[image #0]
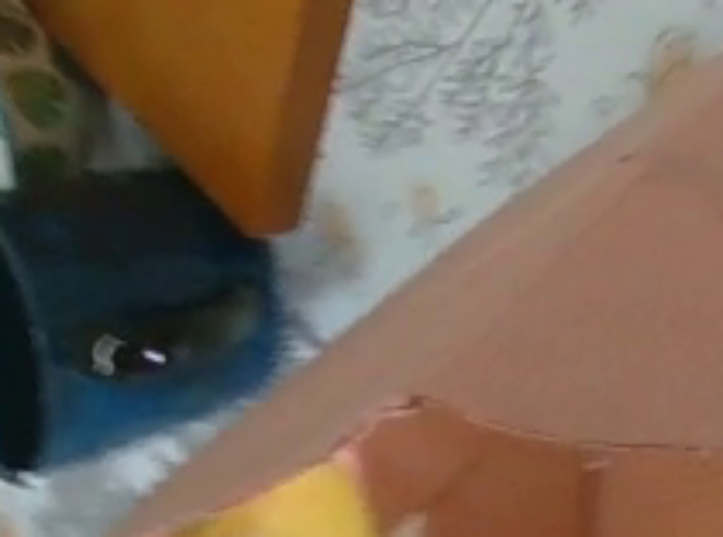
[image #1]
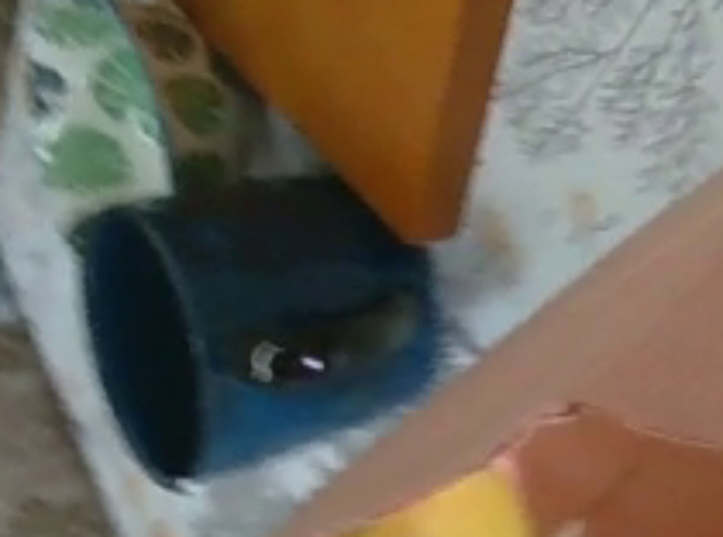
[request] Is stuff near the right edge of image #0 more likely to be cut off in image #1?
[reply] yes
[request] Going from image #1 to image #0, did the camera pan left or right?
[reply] right
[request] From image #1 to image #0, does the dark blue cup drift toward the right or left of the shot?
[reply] left
